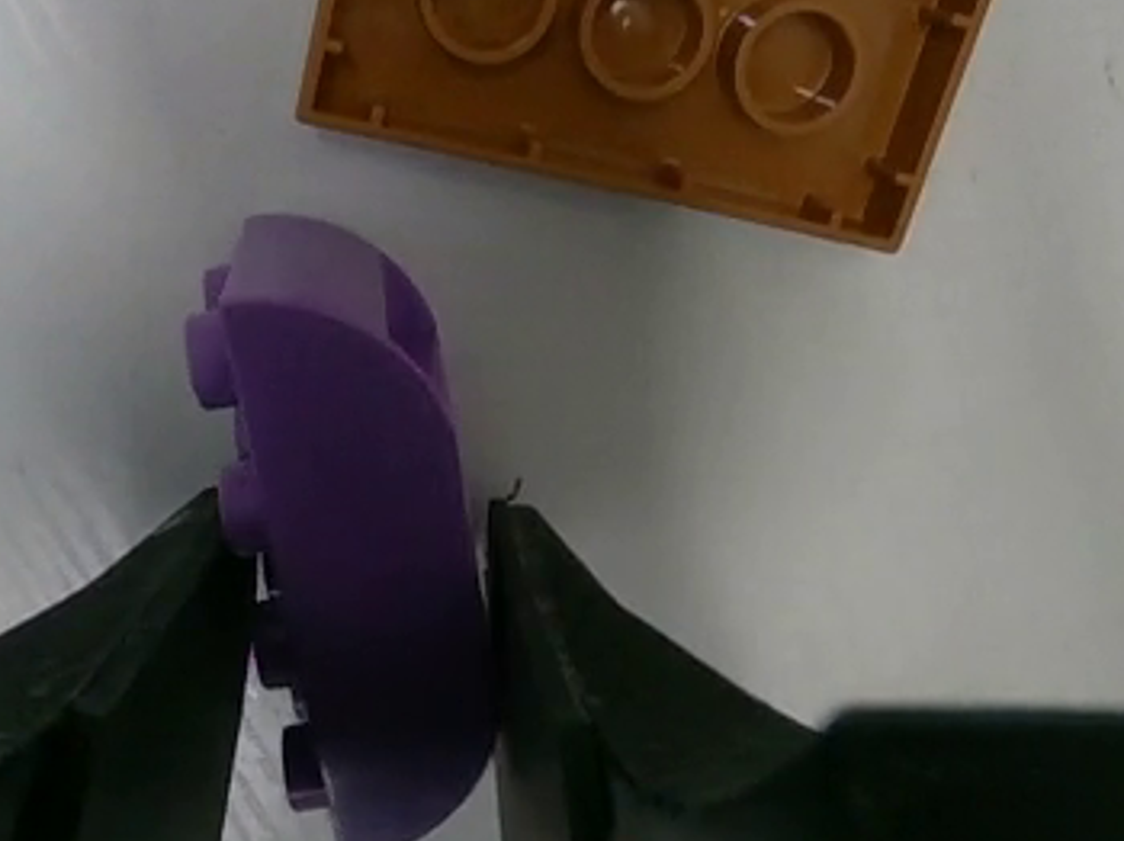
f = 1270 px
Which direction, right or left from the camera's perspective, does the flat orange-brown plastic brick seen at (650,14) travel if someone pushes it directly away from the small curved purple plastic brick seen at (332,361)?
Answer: right
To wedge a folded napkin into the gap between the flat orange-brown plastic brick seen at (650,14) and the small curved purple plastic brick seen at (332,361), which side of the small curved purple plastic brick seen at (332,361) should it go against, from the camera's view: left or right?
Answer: right
